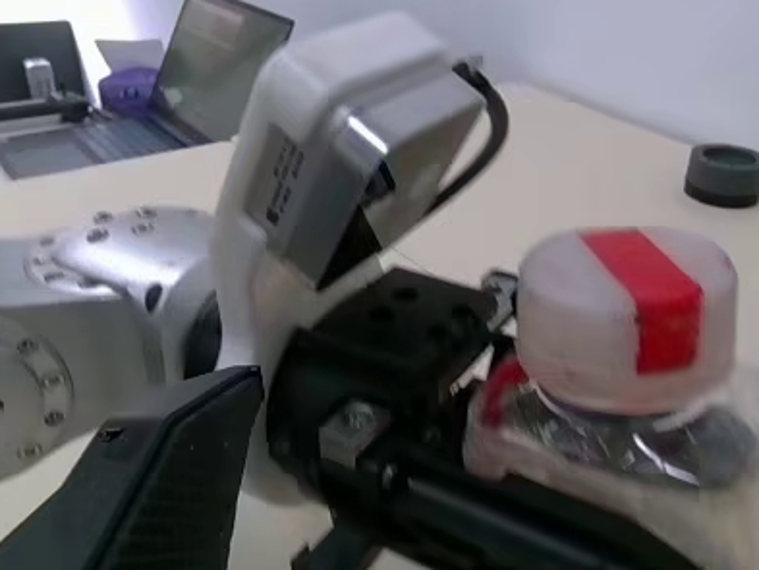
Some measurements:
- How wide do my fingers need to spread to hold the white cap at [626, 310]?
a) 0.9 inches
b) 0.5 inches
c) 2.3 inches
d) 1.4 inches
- d
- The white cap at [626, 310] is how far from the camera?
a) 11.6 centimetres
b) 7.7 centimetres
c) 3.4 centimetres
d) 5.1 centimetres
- a
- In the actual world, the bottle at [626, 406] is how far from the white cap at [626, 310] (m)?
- 0.018 metres
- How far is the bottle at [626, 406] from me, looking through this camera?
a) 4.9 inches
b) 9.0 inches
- a
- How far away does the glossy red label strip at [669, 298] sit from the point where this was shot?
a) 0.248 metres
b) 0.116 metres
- b
